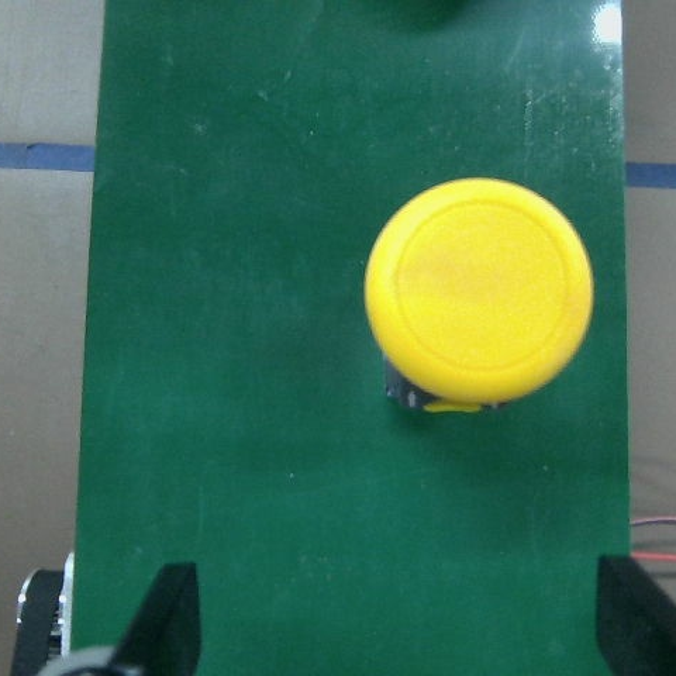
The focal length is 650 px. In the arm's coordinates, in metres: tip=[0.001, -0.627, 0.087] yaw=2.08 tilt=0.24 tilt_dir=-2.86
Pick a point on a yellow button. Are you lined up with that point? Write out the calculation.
Yellow button: at (478, 288)
Spot straight below the gripper: (387, 561)
Offset right in the image ≈ 0.015 m
Offset up in the image ≈ 0.063 m
Image right, in the arm's axes = (cos(yaw), sin(yaw)) = (cos(2.08), sin(2.08)) = (-0.487, 0.873)
Image up, in the arm's axes = (-sin(yaw), cos(yaw)) = (-0.873, -0.487)
Move = offset right × image right + offset up × image up = 0.015 × (-0.487, 0.873) + 0.063 × (-0.873, -0.487) = (-0.062, -0.018) m
Goal = tip + move = (0.001, -0.627) + (-0.062, -0.018) = (-0.061, -0.645) m
Length of the move = √((-0.062)² + (-0.018)²) = 0.065 m
Lined up (within 0.02 m)? 0.065 ≥ 0.02, so no
